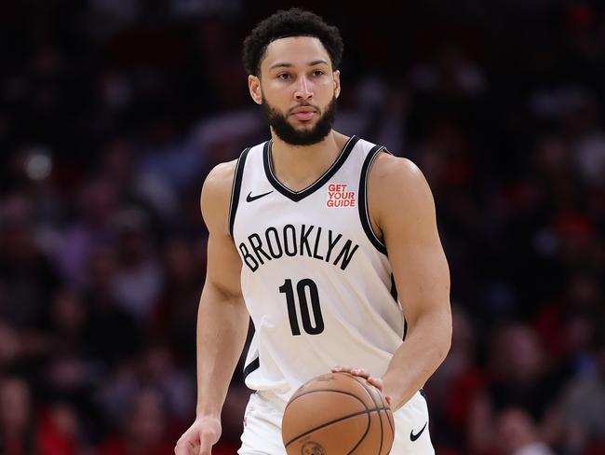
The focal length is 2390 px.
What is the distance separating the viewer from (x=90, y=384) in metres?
19.5

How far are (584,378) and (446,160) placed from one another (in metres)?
3.93

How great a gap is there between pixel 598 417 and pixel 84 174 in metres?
6.94

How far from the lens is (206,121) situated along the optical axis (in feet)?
78.1

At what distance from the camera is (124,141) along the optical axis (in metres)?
23.5

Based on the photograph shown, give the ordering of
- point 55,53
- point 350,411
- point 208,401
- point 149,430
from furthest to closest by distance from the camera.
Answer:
point 55,53 → point 149,430 → point 208,401 → point 350,411

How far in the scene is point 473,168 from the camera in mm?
22484

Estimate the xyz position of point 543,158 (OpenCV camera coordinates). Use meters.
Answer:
(2.20, -0.64, 21.92)

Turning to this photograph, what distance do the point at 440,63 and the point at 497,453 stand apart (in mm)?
6907

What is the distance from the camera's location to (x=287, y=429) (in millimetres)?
8500

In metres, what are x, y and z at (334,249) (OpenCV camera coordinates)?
(0.13, 0.09, 9.72)

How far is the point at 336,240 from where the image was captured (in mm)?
9711

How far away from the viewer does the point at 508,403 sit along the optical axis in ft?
61.0

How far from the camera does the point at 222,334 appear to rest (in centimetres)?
1071

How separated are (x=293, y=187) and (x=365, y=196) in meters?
0.47

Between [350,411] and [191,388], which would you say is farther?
[191,388]

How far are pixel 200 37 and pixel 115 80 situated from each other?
1.00 meters

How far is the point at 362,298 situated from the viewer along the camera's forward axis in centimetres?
980

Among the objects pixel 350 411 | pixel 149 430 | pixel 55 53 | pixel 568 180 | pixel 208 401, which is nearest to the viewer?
pixel 350 411

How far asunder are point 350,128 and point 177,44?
12.5 ft

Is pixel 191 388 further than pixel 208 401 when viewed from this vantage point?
Yes

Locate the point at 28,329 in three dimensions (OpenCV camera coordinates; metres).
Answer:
(-2.30, 0.86, 20.11)

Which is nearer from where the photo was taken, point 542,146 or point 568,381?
point 568,381
